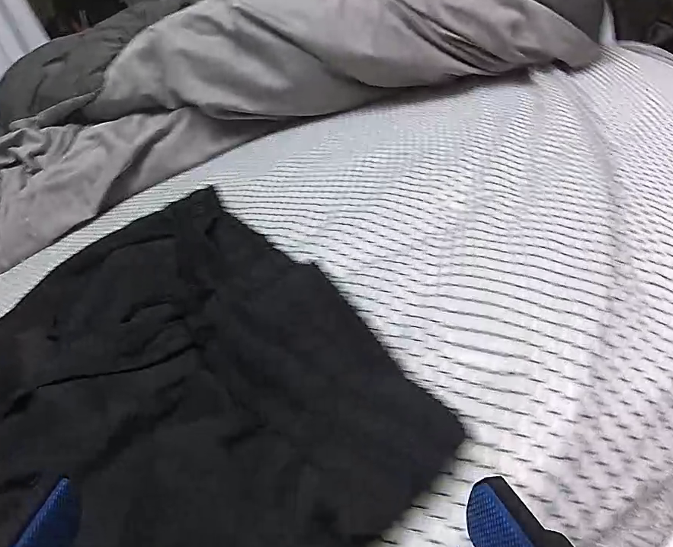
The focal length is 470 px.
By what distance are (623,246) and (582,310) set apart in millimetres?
59

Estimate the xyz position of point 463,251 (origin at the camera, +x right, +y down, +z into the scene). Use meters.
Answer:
(0.076, -0.015, 0.277)

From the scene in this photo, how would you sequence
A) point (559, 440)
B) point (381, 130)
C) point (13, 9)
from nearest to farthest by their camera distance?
point (559, 440) → point (381, 130) → point (13, 9)

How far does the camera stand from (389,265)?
29.0 cm

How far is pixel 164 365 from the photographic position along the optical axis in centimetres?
23.9

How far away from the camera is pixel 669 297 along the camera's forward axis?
188 millimetres

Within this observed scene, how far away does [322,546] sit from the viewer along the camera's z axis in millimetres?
145

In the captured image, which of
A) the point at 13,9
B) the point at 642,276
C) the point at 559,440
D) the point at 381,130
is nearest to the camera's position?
the point at 559,440

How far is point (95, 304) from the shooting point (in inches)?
13.02

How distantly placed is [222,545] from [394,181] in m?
0.306

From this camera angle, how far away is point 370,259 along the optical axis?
0.998 ft

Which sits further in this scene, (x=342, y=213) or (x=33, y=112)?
(x=33, y=112)

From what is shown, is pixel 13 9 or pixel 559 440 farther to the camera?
pixel 13 9

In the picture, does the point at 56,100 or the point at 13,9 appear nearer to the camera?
the point at 56,100

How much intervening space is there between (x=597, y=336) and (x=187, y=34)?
60.9 cm

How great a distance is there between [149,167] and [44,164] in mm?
204

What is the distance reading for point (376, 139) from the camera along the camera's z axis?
0.475 meters

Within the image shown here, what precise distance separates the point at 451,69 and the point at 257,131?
11.37 inches

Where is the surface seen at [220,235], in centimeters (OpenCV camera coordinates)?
(-8.4, -2.9, 34.0)

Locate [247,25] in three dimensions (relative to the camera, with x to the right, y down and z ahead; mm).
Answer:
(-98, -313, 521)

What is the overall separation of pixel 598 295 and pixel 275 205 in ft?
0.980

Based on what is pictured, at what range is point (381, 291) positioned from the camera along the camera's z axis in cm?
27.1

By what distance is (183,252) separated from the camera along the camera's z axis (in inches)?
13.26
